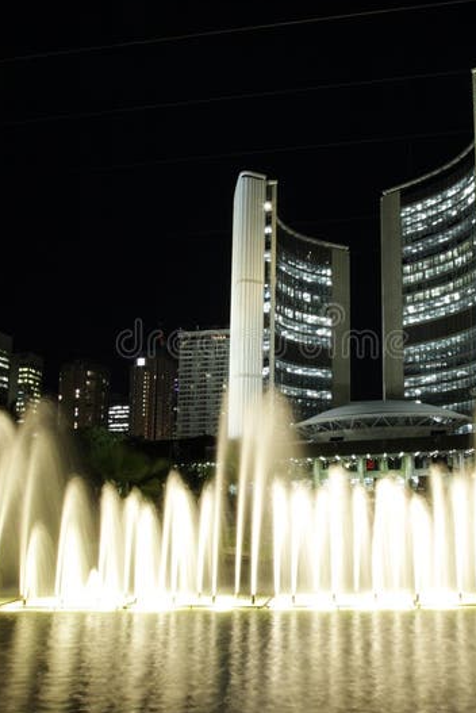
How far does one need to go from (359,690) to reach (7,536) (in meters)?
20.6

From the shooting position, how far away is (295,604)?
79.9 feet

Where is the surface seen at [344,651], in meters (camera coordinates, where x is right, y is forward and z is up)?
(2.06, 16.20, -5.72)

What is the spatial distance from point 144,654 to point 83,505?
770 inches

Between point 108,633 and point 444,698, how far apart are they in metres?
9.41

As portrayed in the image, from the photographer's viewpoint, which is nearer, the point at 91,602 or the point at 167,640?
the point at 167,640

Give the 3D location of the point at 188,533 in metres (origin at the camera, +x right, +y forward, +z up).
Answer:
(-2.22, 38.04, -8.05)

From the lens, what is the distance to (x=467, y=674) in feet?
45.0

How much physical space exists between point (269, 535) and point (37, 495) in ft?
51.3

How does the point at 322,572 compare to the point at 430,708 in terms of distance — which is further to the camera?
the point at 322,572

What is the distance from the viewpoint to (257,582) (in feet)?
102

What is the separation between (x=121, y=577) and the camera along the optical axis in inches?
1214

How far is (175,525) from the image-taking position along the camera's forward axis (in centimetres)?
3928

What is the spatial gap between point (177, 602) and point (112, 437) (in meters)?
18.6

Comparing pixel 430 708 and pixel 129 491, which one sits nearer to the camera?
pixel 430 708

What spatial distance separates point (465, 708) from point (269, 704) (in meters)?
2.73

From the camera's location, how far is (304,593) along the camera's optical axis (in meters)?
27.6

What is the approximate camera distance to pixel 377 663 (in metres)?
14.9

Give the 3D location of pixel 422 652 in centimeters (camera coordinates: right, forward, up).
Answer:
(351, 1584, -563)

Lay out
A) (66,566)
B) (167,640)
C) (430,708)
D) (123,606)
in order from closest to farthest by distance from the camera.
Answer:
1. (430,708)
2. (167,640)
3. (123,606)
4. (66,566)

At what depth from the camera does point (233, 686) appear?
43.6 ft

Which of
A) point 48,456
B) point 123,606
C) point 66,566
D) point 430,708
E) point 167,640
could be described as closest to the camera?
point 430,708

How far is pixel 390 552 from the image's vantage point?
35.7 metres
